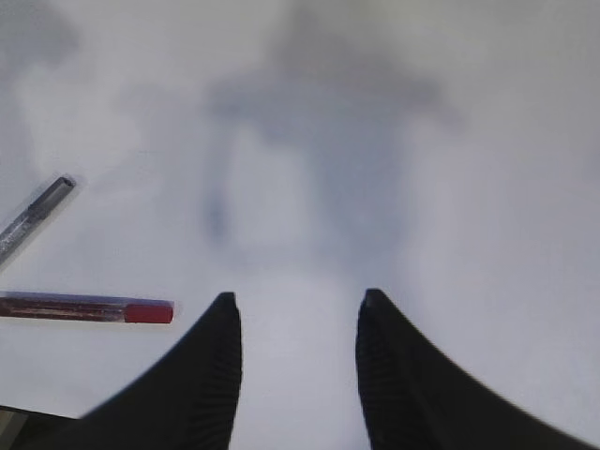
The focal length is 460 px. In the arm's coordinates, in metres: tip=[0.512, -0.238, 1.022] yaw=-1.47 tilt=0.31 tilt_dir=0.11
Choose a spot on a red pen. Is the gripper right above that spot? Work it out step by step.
Red pen: pixel (85, 307)
Where the gripper would land: (292, 206)
Offset right in the image ≈ -0.152 m
Offset up in the image ≈ -0.073 m
Image right, in the arm's axes = (cos(yaw), sin(yaw)) = (cos(-1.47), sin(-1.47)) = (0.101, -0.995)
Image up, in the arm's axes = (-sin(yaw), cos(yaw)) = (0.995, 0.101)
Move = offset right × image right + offset up × image up = -0.152 × (0.101, -0.995) + (-0.073) × (0.995, 0.101) = (-0.088, 0.144) m
Goal = tip + move = (0.512, -0.238) + (-0.088, 0.144) = (0.424, -0.094) m
Distance to move = √((-0.088)² + 0.144²) = 0.169 m
Lined up (within 0.02 m)? 0.169 ≥ 0.02, so no
